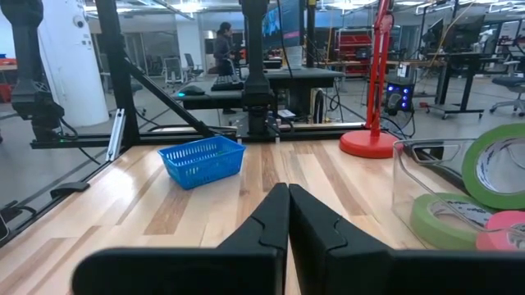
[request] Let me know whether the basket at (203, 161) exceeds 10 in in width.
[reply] no
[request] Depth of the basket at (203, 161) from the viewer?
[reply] approximately 0.496 m
